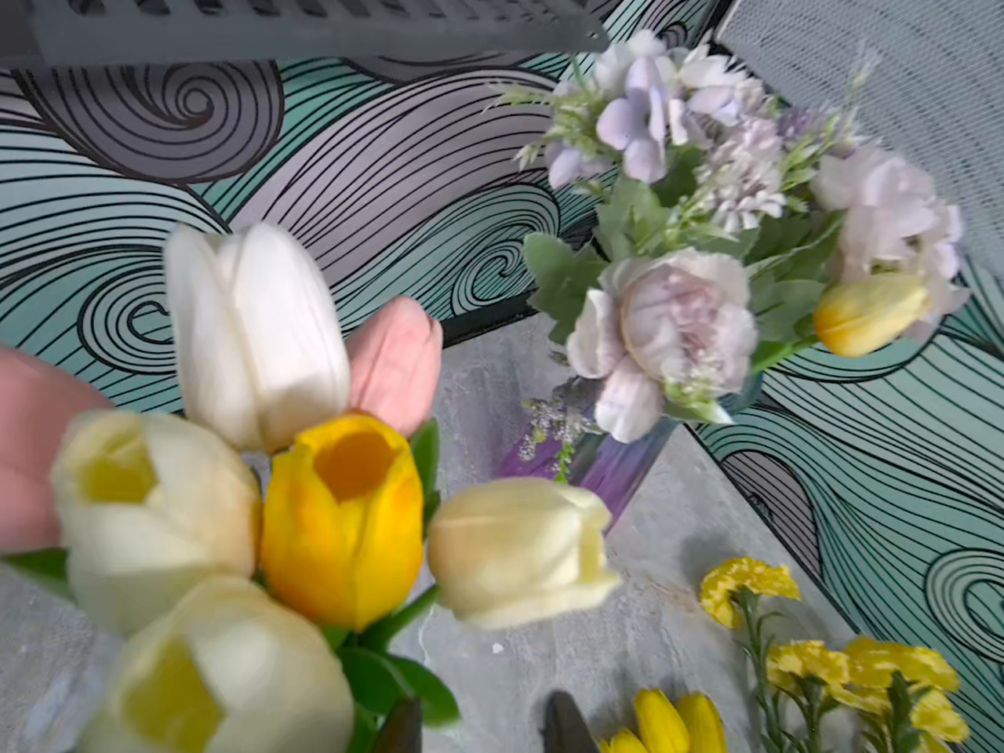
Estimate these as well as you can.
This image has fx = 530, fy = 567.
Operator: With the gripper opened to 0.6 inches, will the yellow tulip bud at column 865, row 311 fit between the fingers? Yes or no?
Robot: No
